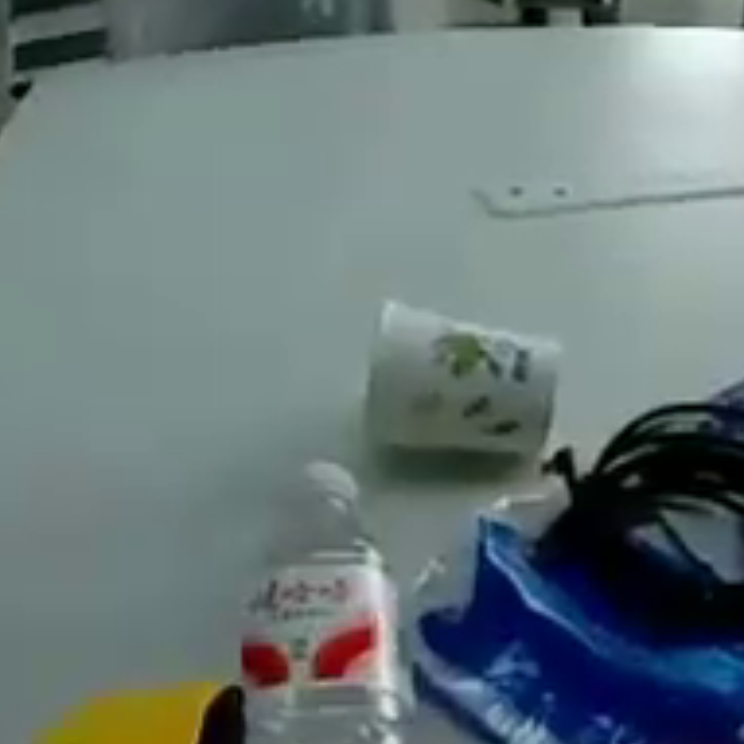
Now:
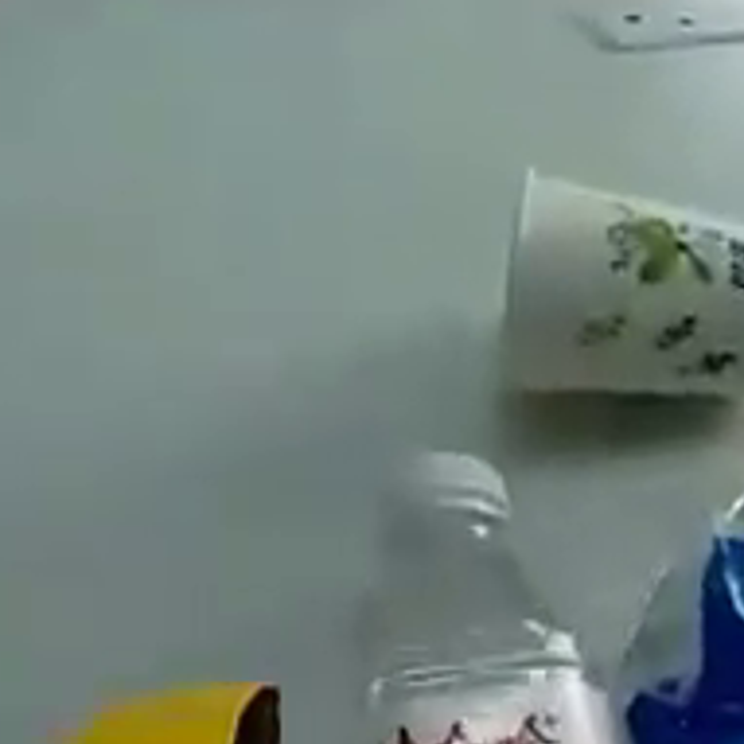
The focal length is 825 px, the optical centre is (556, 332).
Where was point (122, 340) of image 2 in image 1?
[121, 407]
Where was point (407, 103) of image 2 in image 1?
[333, 255]
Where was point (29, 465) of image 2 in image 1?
[52, 481]
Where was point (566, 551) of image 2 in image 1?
[402, 542]
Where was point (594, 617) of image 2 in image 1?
[414, 580]
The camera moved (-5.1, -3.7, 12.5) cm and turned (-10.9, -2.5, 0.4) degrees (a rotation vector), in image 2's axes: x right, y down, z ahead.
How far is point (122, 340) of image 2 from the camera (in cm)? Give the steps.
In image 1: (121, 407)
Lens distortion: too large to triangulate
Depth ≈ 27.0 cm
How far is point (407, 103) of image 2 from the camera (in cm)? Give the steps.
In image 1: (333, 255)
Lens distortion: too large to triangulate
Depth ≈ 39.5 cm
